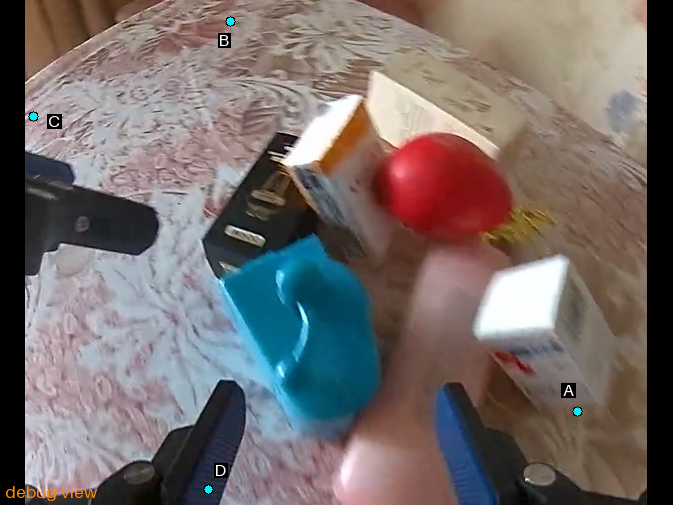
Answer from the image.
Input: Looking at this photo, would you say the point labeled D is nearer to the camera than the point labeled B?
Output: yes
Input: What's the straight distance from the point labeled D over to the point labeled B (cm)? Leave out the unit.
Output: 42.7
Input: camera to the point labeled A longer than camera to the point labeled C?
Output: no
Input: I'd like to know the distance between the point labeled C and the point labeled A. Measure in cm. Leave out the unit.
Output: 47.6
